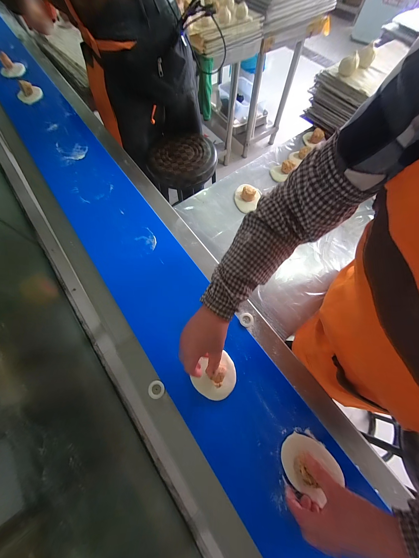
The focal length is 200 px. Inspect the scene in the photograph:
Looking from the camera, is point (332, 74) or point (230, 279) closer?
point (230, 279)

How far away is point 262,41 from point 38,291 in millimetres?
1727

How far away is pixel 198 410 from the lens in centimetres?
36.8

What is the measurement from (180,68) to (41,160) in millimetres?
559

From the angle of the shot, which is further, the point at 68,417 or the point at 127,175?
the point at 68,417

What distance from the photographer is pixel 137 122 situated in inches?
30.45

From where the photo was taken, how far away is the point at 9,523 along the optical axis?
2.544 feet

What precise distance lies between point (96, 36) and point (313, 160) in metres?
0.827

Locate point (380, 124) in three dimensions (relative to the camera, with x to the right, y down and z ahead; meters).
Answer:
(0.153, -0.138, 0.177)

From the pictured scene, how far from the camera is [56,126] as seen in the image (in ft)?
2.263

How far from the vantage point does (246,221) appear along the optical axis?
319mm

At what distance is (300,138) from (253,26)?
2.760 ft

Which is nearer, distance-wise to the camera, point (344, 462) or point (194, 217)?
point (344, 462)

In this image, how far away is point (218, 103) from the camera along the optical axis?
1.737 m

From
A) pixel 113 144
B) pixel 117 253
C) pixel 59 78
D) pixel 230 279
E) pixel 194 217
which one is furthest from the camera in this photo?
pixel 59 78

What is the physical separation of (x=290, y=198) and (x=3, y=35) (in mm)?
1655

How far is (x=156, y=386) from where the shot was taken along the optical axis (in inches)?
15.23

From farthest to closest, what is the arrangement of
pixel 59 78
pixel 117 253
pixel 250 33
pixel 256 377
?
1. pixel 250 33
2. pixel 59 78
3. pixel 117 253
4. pixel 256 377

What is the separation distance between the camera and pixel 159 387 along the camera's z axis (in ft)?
1.272

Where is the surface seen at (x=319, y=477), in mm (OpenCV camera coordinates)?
(163, 295, 294)

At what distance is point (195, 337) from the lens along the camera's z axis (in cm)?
32.5

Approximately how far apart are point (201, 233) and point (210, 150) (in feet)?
1.942

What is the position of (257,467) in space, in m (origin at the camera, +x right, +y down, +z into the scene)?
(0.082, 0.322, 0.339)
